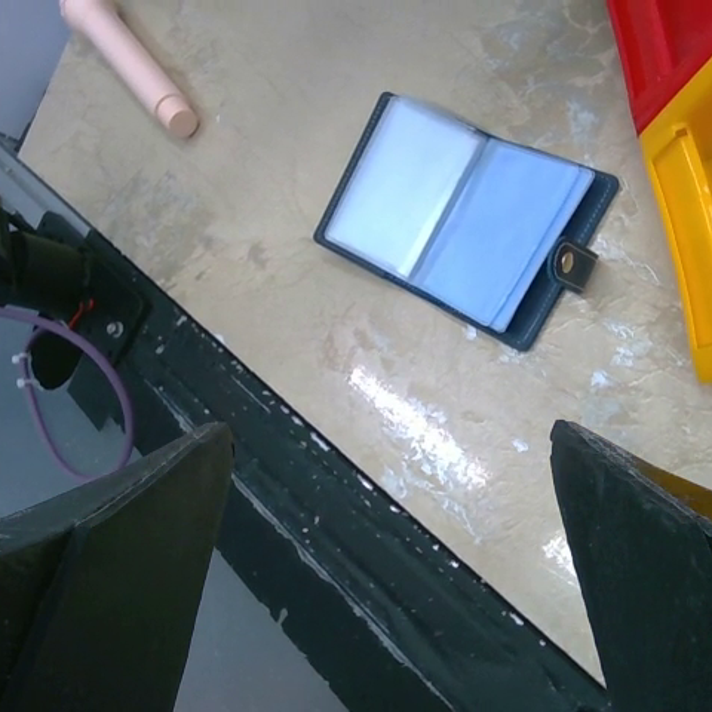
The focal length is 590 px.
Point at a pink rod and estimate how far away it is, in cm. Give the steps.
Pixel: (149, 77)
Opposite edges: (118, 74), (146, 48)
Apparent size = sqrt((146 - 118)^2 + (74 - 48)^2) = 38 px
Real size: about 3.3 cm
Depth = focal length * real size / apparent size = 590 * 3.3 / 38 = 51.2 cm
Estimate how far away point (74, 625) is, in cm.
7.7
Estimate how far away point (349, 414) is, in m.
0.371
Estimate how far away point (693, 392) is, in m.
0.274
